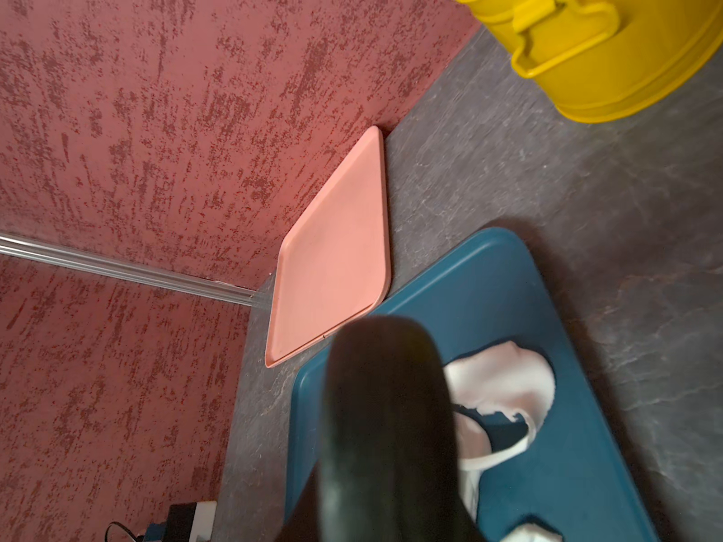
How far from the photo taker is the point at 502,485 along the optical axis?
18.1 centimetres

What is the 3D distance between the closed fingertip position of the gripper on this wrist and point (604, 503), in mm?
130

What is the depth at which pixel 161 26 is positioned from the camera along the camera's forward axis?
340 mm

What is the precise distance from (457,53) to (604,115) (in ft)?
0.693

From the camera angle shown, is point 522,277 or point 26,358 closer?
point 522,277

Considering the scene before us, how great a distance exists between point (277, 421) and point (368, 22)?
1.751 ft

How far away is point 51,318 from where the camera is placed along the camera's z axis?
685mm

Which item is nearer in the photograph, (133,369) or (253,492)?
(253,492)

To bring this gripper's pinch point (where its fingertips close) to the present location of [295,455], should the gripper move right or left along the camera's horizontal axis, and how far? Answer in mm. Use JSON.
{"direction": "left", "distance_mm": 92}

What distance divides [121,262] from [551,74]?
925mm

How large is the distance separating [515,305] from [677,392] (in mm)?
85

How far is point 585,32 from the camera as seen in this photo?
0.132 meters

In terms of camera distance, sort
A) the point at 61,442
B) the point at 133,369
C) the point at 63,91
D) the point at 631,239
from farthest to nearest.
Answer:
the point at 133,369 > the point at 61,442 > the point at 63,91 > the point at 631,239

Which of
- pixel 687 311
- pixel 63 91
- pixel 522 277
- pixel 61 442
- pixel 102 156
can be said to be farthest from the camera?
pixel 61 442

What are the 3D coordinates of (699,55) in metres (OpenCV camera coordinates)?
(0.171, -0.101, 0.143)

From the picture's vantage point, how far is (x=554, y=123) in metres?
0.211

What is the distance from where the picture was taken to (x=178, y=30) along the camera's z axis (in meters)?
0.343

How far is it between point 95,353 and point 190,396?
0.705ft

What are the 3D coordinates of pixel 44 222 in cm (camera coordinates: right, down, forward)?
(-64.2, -9.2, 64.6)

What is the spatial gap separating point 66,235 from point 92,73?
0.455 meters

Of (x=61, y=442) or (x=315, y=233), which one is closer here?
(x=315, y=233)

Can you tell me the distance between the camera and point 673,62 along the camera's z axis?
0.143 metres

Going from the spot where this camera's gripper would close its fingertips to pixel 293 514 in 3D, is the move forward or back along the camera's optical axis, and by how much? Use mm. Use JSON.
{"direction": "back", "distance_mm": 32}

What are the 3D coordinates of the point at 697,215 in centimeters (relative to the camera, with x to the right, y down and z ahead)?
(16.0, -2.5, 13.7)

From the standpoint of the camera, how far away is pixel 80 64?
0.376m

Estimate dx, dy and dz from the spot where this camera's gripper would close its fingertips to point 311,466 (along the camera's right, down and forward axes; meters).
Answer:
(-0.064, 0.170, 0.277)

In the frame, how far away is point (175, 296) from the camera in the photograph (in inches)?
32.81
